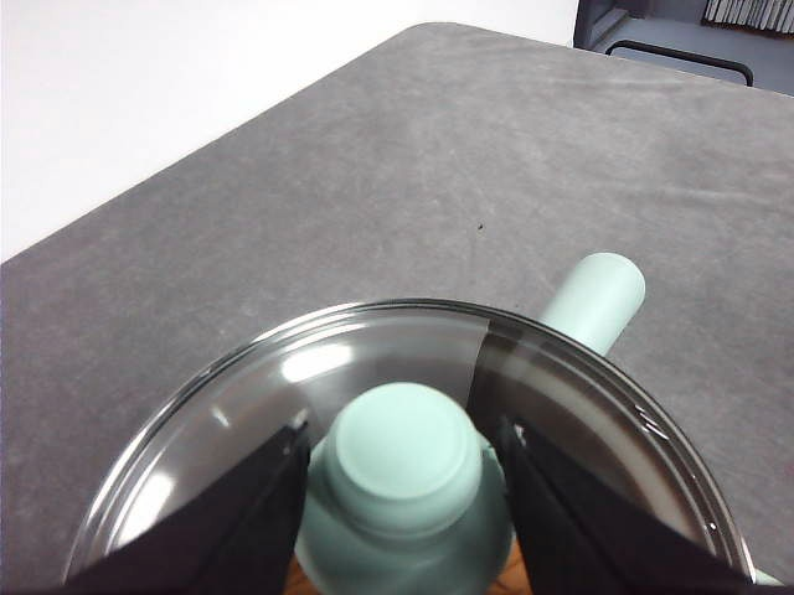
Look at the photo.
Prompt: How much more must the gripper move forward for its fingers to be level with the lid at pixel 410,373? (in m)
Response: around 0.068 m

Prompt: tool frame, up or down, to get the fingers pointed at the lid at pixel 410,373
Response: down

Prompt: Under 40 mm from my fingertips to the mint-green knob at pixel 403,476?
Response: yes

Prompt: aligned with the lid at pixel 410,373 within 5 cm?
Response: yes

